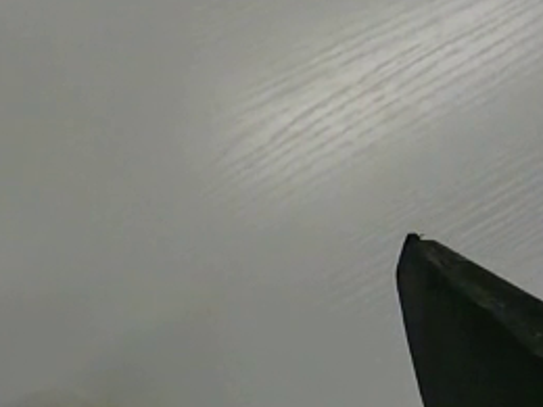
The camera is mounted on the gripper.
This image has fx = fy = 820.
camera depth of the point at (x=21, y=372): 0.36 meters
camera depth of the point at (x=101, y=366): 0.36 meters
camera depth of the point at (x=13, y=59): 0.36 meters
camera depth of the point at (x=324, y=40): 0.38 meters
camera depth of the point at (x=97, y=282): 0.36 meters
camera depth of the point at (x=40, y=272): 0.36 meters
